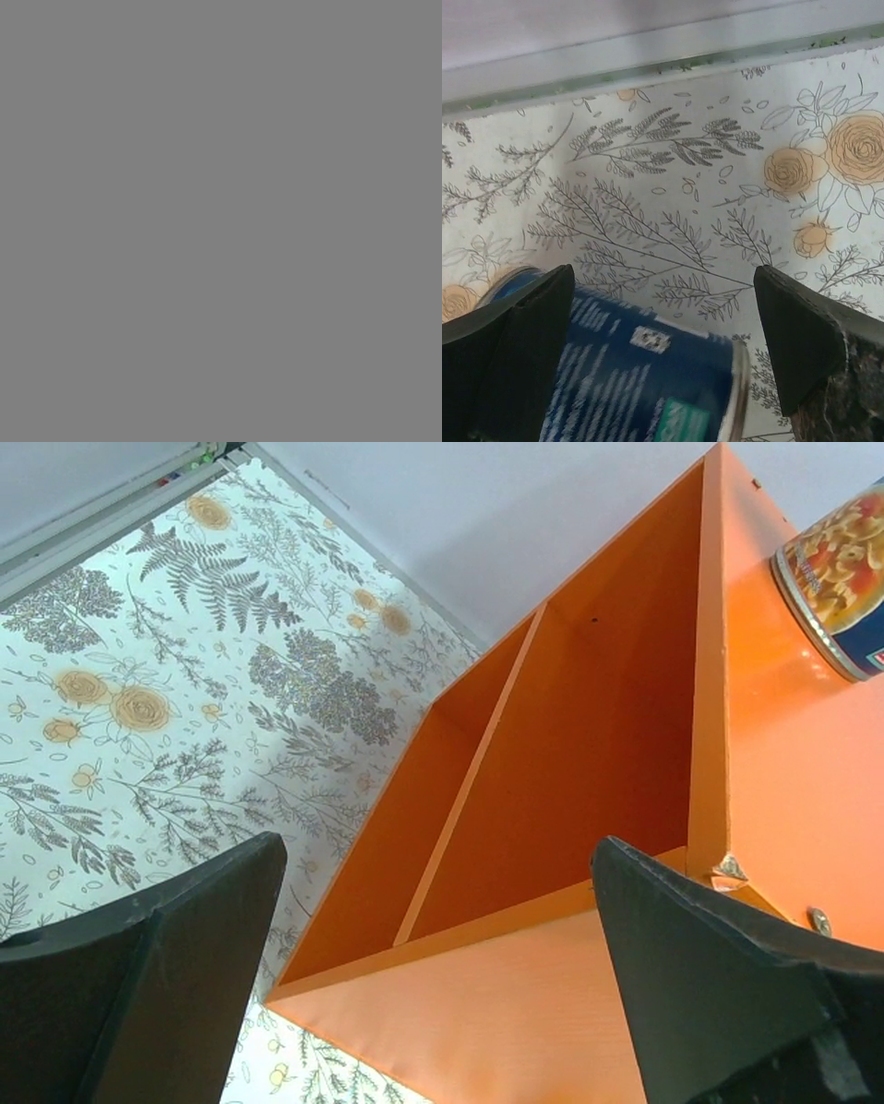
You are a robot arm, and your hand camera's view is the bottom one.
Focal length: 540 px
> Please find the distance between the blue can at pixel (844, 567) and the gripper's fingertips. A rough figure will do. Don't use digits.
Twenty-four centimetres.
